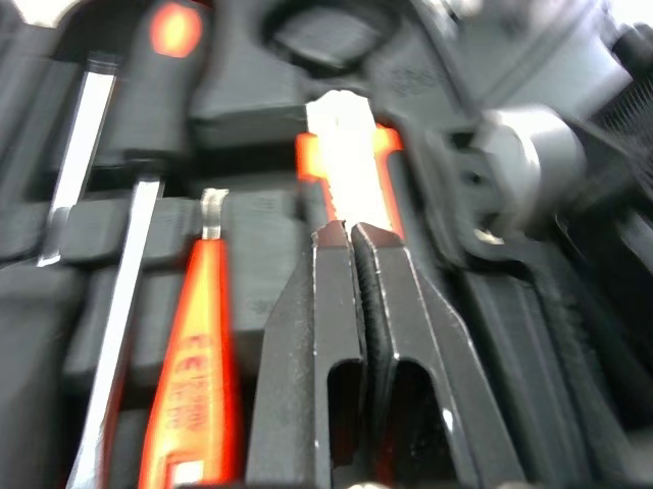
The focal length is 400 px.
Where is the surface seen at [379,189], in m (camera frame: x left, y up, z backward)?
(-0.015, 0.015, -0.118)

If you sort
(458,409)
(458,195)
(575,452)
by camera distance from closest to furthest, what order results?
(458,409)
(575,452)
(458,195)

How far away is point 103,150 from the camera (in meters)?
0.127

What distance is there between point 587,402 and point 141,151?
140 mm

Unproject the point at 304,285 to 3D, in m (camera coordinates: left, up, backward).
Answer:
(0.004, -0.007, -0.069)

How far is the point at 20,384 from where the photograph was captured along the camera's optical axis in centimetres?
8.7

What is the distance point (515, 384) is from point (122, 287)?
9.7 centimetres

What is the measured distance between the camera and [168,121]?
0.134 meters

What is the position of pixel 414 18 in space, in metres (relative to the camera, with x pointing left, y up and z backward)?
(-0.035, 0.092, -0.163)

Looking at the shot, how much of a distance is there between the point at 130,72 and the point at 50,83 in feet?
0.100

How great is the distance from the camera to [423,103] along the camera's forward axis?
140mm

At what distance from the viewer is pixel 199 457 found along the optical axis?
77mm

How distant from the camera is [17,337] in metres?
0.092

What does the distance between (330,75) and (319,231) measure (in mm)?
91

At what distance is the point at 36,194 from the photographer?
117 millimetres

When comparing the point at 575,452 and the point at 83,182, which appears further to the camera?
the point at 83,182

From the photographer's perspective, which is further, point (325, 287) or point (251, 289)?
point (251, 289)

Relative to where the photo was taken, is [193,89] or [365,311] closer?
[365,311]

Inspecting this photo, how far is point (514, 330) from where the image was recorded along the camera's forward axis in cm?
9.9

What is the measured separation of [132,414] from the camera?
8.8cm

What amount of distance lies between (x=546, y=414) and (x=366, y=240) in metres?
0.057

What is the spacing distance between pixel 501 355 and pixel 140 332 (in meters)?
0.086

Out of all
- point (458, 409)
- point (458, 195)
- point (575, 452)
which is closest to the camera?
point (458, 409)
